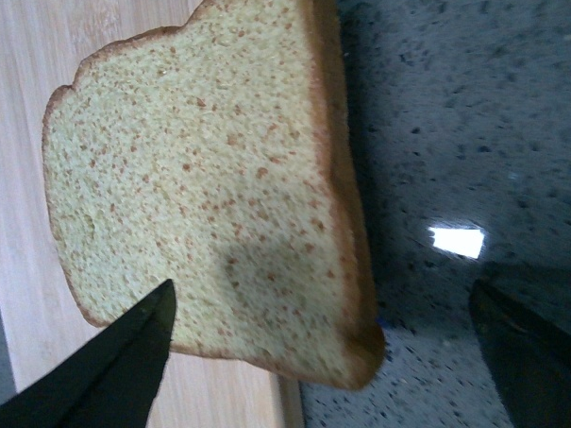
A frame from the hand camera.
Query: Gripper needs to go left or right to reach the cutting board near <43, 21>?
Result: left
Query: If the gripper moves 6 centimetres in the direction it points, is it still short of the cutting board, or not? Yes or no?
Result: yes
Query: For alignment with the cutting board, how much vertical motion in the tool frame does the gripper need?
Result: up 6 centimetres
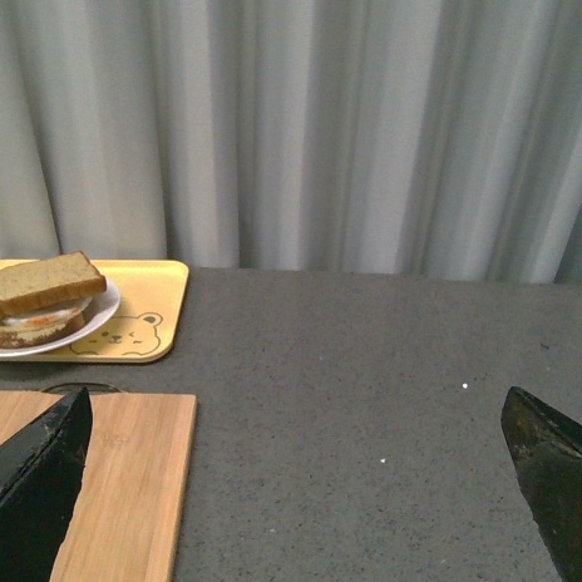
Query: Gripper needs to go left or right to reach the cutting board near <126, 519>?
Result: left
Query: If the gripper moves 30 centimetres in the direction it points, is it still short of the cutting board, or not? Yes or no?
Result: no
Query: For alignment with the cutting board, how much vertical motion in the tool frame does the gripper need?
Result: down 26 centimetres
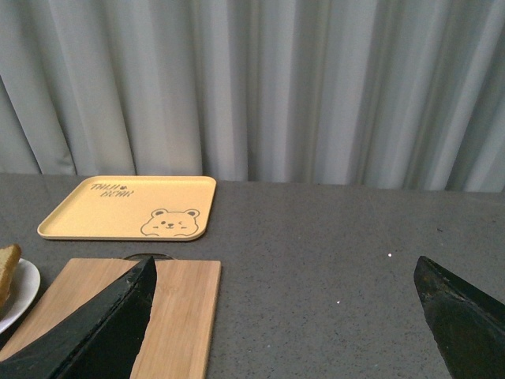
Query: Gripper needs to go left or right to reach the cutting board near <174, 351>?
Result: left
Query: If the gripper moves 30 centimetres in the direction it points, is it still short of the cutting board near <174, 351>, or not? Yes or no?
Result: no
Query: For alignment with the cutting board near <174, 351>, how much vertical motion in the tool frame does the gripper need?
Result: down 26 centimetres
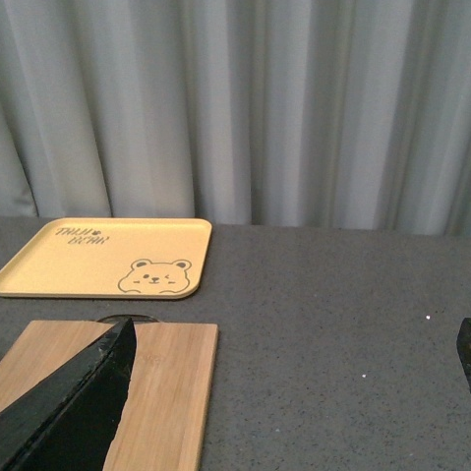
Query: Gripper needs to go left or right to reach the cutting board near <162, 422>?
Result: left
Query: If the gripper moves 7 centimetres in the direction it points, is it still short of the cutting board near <162, 422>, or not? Yes or no?
Result: yes
Query: For alignment with the cutting board near <162, 422>, how much vertical motion in the tool frame does the gripper need?
Result: down 26 centimetres
